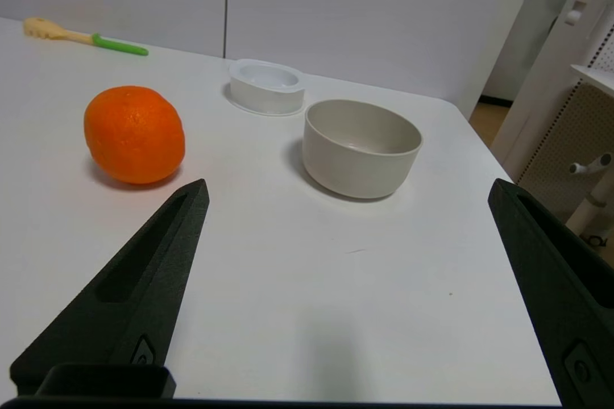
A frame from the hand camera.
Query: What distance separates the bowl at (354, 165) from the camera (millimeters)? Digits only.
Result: 318
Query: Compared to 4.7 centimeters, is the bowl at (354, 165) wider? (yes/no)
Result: yes
